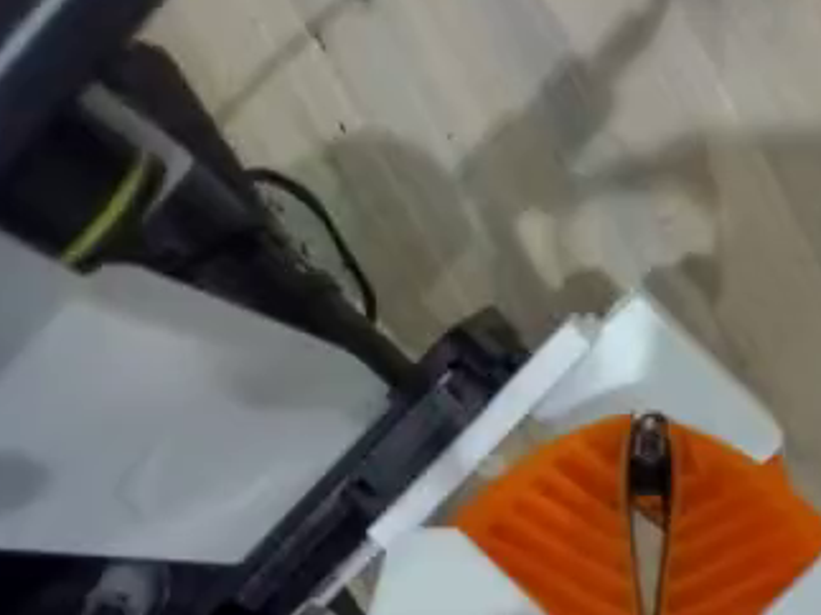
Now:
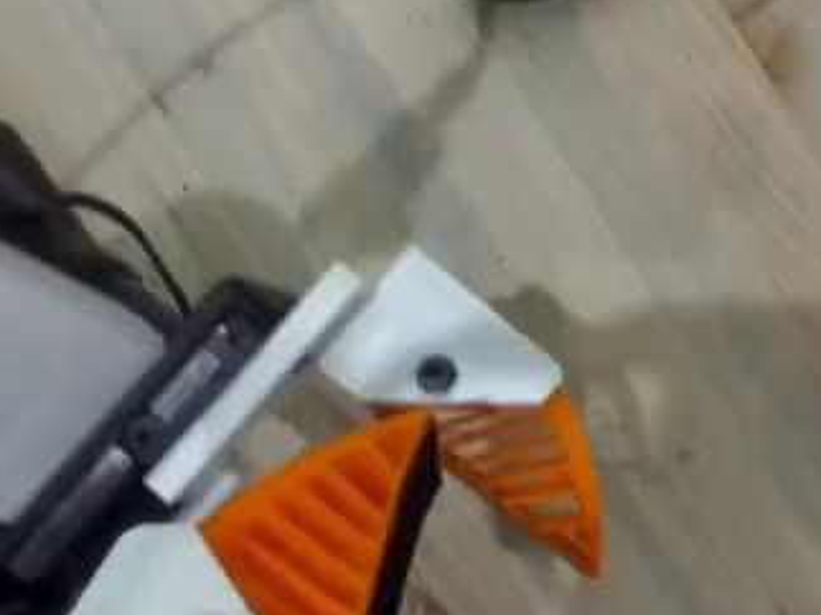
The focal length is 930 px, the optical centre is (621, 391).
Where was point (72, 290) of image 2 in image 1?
[308, 350]
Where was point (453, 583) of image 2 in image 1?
hidden
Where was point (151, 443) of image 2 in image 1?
[374, 494]
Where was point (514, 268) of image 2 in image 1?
[679, 232]
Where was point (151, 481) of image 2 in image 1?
[374, 529]
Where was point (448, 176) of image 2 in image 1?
[616, 131]
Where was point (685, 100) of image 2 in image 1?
out of view
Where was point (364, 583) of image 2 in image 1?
on the gripper
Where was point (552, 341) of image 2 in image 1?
[714, 313]
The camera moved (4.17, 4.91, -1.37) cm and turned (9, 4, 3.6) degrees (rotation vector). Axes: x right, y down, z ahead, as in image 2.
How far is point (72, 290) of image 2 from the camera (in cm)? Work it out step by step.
Same point in image 1: (308, 350)
Lens distortion: small
Corrected for the turn = (308, 350) rotated by (-9, -4, -3.6) degrees = (234, 520)
Disparity in y = 520 - 290 = 230 px
Pixels from centre = 520 - 391 = 129 px
Depth = (focal length * move down - pixels from centre * move ahead) / disparity = (930 * 4.91 - 129 * (-1.37)) / 230 = (4566.3 - (-176.73)) / 230 = 4743.03 / 230 = 20.6 cm
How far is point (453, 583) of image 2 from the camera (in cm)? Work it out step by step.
Same point in image 1: hidden, so can't triangulate
Estimated depth ~ 41.8 cm
